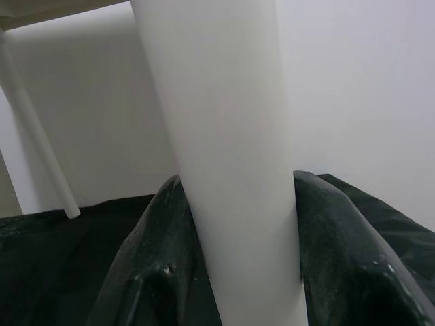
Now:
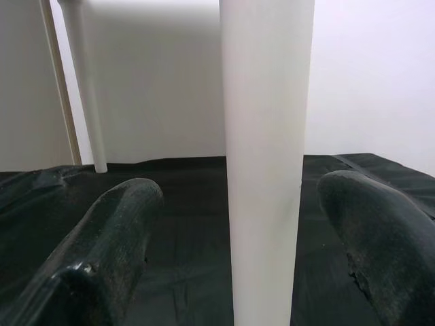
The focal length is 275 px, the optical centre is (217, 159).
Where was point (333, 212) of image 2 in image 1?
on the gripper
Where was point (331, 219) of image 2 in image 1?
on the gripper
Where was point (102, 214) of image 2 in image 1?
on the gripper
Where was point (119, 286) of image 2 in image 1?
on the gripper
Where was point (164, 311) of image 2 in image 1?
out of view
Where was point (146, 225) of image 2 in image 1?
on the gripper
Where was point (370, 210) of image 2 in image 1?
on the gripper
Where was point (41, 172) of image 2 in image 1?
out of view
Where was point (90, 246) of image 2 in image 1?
on the gripper
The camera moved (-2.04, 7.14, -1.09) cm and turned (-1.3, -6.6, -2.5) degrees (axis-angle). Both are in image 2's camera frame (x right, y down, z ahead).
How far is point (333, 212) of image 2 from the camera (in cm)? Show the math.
Same point in image 1: it moves with the camera, so can't triangulate
Depth ≈ 8.9 cm
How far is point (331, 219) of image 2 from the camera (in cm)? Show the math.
Same point in image 1: it moves with the camera, so can't triangulate
Depth ≈ 9.2 cm
